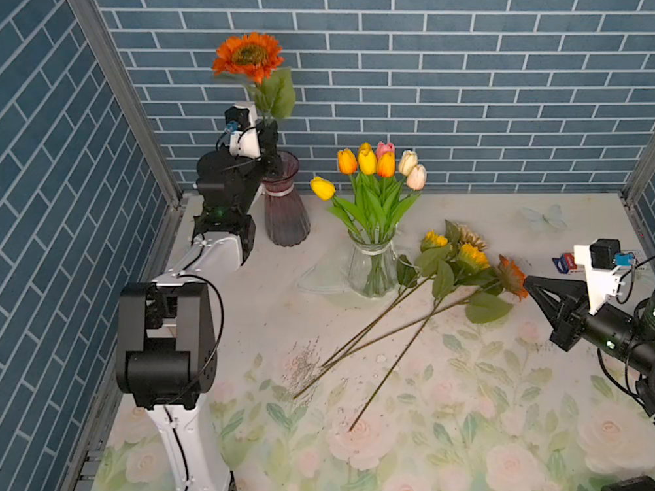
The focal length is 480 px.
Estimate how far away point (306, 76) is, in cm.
101.9
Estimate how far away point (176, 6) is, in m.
0.900
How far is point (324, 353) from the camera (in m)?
0.955
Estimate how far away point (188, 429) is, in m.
0.571
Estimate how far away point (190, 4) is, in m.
0.899
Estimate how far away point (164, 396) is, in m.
0.539
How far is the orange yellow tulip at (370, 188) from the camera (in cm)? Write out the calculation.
Opposite edges: (366, 141), (373, 235)
Actual span ≈ 18.2 cm
Span in pixels = √((373 - 366)² + (235 - 141)²) = 94 px
Depth = focal length · actual span / span in pixels = 480 · 18.2 / 94 = 92.9 cm
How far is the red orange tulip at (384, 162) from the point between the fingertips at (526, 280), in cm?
31.9
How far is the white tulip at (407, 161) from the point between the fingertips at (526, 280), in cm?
31.2
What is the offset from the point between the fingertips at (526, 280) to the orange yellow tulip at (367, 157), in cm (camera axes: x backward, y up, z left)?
-17.1, 20.3, 23.5
